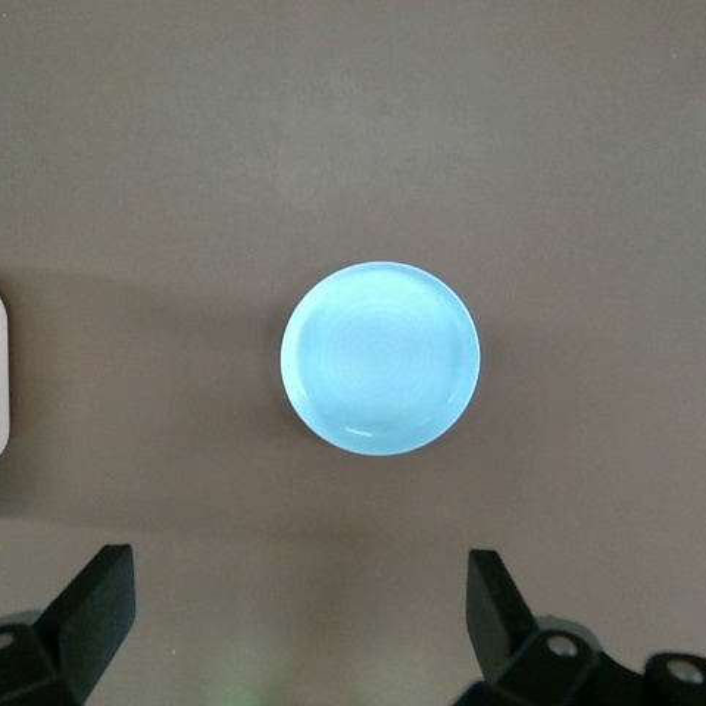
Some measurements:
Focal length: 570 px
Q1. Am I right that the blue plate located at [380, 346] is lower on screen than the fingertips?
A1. no

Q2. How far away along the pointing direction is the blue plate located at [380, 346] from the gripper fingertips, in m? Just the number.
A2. 0.384

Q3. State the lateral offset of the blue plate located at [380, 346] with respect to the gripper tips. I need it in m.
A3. 0.050 right

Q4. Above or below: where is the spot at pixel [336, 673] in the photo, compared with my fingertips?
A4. below

